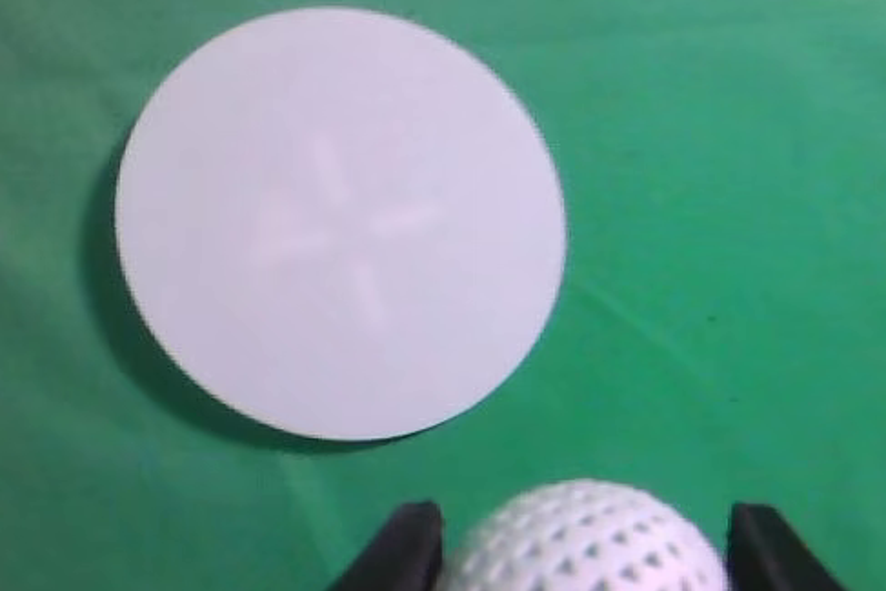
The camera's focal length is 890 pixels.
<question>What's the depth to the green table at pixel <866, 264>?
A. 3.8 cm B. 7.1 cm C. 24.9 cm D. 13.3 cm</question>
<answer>C. 24.9 cm</answer>
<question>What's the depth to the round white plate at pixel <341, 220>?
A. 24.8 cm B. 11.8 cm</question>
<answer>A. 24.8 cm</answer>
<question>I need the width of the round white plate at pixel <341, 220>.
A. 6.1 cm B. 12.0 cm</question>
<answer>B. 12.0 cm</answer>
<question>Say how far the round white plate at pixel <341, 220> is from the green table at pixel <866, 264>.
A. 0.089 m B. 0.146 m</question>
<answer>B. 0.146 m</answer>
